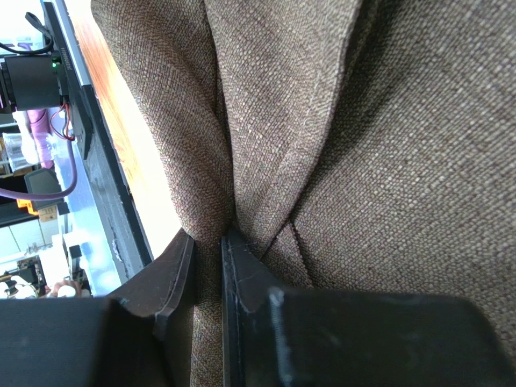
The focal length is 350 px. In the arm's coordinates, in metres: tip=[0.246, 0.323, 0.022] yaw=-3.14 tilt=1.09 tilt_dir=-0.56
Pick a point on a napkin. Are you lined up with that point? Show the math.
Napkin: at (209, 242)
Spot straight below the gripper: (226, 226)
Error right in the image ~ 0.018 m, ignoring height (the point only appears left of the landing spot because of the viewpoint)
Error up in the image ~ 0.007 m, ignoring height (the point only appears below the landing spot because of the viewpoint)
Image right, in the arm's axes = (cos(yaw), sin(yaw)) = (cos(-3.14), sin(-3.14)) = (-1.000, -0.002)
Image up, in the arm's axes = (-sin(yaw), cos(yaw)) = (0.002, -1.000)
Move = error right * image right + error up * image up = 0.018 * (-1.000, -0.002) + 0.007 * (0.002, -1.000) = (-0.018, -0.007) m
Target = tip + move = (0.246, 0.323) + (-0.018, -0.007) = (0.228, 0.316) m
Distance to move = sqrt((-0.018)**2 + (-0.007)**2) = 0.019 m
Lined up (within 0.02 m)? 0.019 < 0.02, so yes
